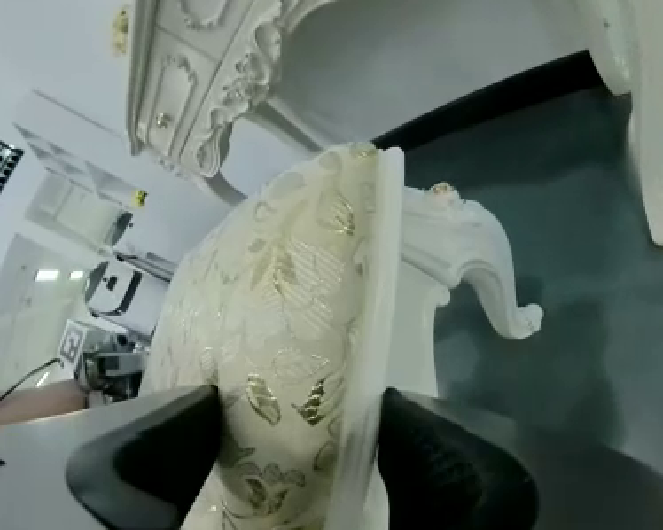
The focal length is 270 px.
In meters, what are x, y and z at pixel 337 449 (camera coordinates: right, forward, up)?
(0.003, 0.074, -0.056)

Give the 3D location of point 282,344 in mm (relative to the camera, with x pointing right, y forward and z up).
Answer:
(-17, 91, -28)

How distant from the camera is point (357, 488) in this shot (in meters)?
0.072

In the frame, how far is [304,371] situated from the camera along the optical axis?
8.4cm

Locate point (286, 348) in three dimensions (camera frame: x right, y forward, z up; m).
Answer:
(-0.015, 0.090, -0.029)

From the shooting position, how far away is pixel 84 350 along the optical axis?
28.6cm

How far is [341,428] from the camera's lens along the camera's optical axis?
75 mm

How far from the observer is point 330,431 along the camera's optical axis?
0.248 feet

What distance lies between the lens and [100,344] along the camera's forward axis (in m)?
0.308

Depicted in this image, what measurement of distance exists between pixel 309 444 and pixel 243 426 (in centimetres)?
2.7

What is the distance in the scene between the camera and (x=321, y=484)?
0.238 feet

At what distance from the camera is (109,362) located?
27.2cm

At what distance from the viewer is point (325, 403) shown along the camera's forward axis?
0.078 metres
